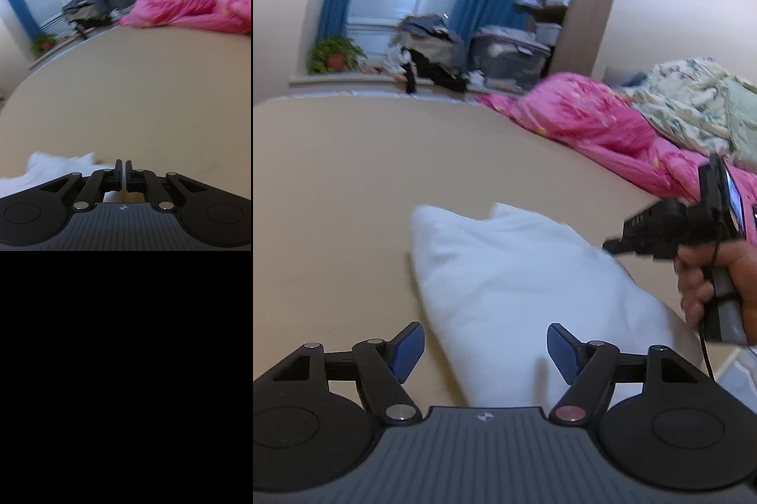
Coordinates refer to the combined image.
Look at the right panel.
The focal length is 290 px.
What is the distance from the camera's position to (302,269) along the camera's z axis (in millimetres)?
247

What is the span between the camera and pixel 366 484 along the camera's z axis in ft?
0.117

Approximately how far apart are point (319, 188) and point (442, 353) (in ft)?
1.104

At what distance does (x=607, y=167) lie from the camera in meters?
1.013

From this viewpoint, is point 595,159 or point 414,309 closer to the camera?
point 414,309

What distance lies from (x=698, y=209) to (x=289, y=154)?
2.201ft

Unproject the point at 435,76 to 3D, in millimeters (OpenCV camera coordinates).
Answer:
(-447, -1183, 1656)

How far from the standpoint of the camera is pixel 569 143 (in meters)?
1.086

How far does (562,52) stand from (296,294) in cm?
233.3

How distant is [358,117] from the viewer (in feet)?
2.398

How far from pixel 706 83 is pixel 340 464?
1.574 meters

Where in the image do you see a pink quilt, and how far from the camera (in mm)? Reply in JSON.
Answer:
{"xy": [612, 128], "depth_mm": 1009}

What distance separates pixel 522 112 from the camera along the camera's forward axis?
1191 mm

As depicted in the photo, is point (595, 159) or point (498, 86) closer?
point (595, 159)

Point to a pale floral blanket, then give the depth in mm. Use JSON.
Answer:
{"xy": [705, 105], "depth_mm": 936}

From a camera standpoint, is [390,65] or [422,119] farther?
[390,65]

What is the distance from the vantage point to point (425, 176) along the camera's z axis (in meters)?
0.496

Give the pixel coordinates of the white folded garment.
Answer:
[526, 294]

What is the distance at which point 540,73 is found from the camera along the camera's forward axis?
2.007 m

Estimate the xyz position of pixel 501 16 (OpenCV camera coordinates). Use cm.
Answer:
(1.2, -212.0, 196.3)
